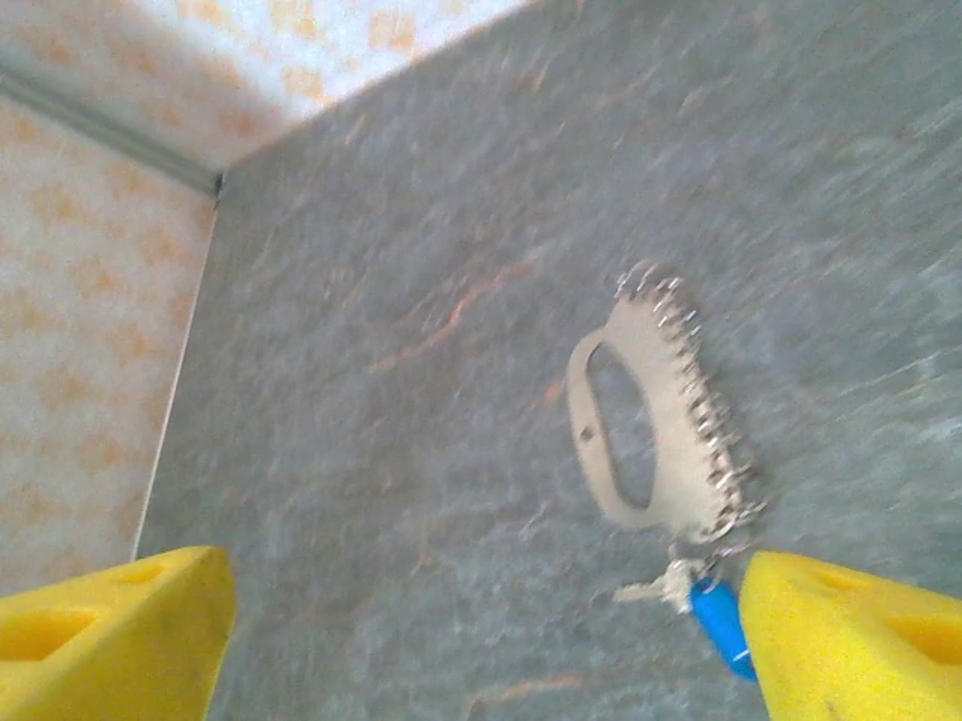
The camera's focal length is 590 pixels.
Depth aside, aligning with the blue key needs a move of 110 mm right and 162 mm down.
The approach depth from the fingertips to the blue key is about 135 mm.
